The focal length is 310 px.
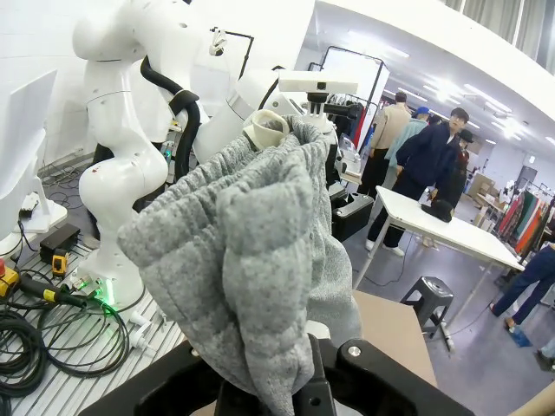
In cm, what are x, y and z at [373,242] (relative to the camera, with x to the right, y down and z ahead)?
(108.6, 30.4, 346.6)

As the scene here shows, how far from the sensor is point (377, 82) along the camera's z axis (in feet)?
13.89

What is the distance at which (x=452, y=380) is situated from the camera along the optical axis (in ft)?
5.80

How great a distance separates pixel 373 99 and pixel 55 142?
13.772ft

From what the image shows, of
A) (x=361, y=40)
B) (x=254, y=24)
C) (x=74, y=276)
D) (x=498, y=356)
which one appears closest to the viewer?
(x=74, y=276)

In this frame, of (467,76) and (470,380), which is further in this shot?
(467,76)

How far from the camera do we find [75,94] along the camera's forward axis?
258.3cm

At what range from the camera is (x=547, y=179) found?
4.80m

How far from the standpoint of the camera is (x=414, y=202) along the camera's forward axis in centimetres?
218.9

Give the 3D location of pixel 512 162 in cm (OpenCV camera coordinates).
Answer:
(493.9, -111.4, 524.1)

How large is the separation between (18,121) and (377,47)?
5.07m

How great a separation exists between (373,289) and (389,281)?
0.34 m

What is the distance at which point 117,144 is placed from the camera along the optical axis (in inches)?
25.14

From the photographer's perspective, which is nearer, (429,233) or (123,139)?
(123,139)

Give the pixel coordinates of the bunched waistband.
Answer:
[251,250]

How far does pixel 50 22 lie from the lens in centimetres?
173.1

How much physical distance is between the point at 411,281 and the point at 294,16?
333.6cm

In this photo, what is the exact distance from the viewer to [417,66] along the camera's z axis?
4514 millimetres
